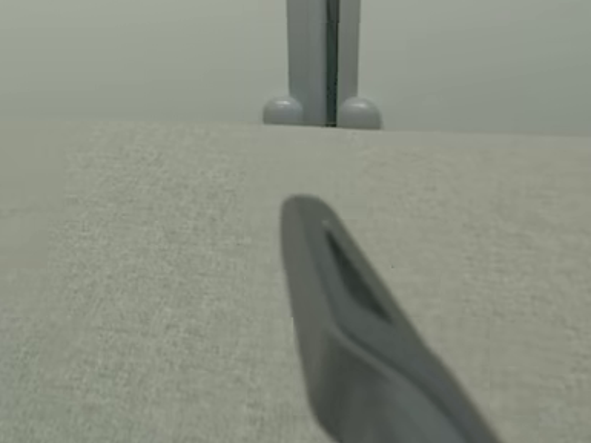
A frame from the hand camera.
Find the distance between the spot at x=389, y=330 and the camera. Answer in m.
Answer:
About 0.09 m.
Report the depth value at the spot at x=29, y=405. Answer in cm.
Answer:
Approximately 25 cm.
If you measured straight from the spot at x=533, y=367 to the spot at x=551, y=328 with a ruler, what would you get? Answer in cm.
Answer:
I'd say 2 cm.
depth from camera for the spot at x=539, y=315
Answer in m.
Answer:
Looks like 0.30 m.
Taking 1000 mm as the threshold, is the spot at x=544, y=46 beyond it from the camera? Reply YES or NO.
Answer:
NO
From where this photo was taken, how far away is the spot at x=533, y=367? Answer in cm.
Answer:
Around 28 cm.
